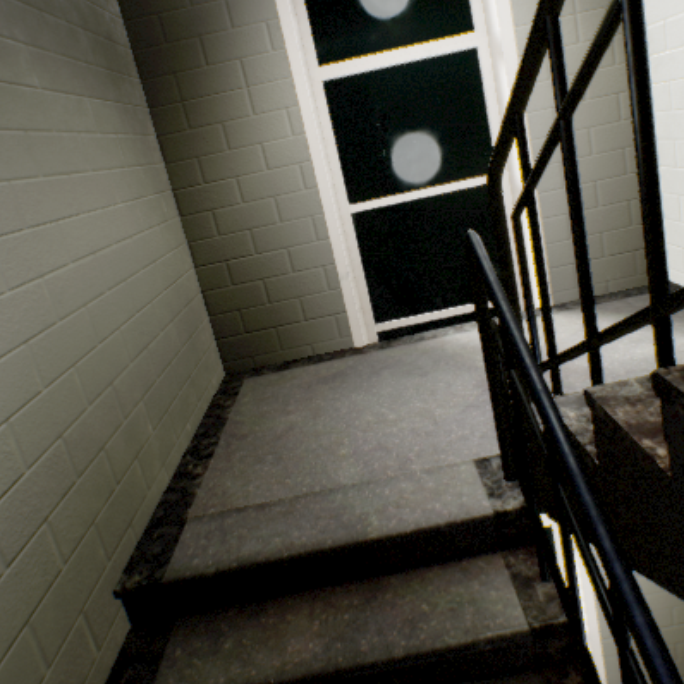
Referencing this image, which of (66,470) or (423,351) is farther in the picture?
(423,351)

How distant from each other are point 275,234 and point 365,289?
0.72 meters

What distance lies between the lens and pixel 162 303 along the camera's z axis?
2909 mm

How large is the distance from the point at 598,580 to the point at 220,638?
1.30 meters

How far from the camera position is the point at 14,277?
176cm

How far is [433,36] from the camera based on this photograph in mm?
3176

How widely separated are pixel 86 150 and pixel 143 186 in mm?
565

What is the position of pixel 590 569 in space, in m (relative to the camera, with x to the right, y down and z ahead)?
(0.55, 0.49, 1.28)

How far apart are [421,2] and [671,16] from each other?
1398 millimetres

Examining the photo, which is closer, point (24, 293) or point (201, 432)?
point (24, 293)

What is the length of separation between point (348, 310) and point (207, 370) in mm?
952

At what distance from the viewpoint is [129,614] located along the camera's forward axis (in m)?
2.14

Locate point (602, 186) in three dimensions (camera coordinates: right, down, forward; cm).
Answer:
(165, -99, 332)

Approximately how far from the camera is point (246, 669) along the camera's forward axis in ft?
6.13

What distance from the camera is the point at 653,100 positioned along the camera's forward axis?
3112mm

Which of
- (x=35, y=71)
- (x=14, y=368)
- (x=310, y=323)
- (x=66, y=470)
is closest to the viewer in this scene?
(x=14, y=368)

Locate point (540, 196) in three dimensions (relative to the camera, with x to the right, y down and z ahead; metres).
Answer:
(1.26, -0.93, 3.34)

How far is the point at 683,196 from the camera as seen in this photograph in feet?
10.2

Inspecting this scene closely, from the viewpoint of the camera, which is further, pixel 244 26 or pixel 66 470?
pixel 244 26

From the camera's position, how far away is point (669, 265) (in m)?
3.47

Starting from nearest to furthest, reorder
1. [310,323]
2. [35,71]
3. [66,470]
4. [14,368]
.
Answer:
[14,368] < [66,470] < [35,71] < [310,323]

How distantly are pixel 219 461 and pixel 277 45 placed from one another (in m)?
2.32

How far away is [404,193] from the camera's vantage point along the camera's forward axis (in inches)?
139
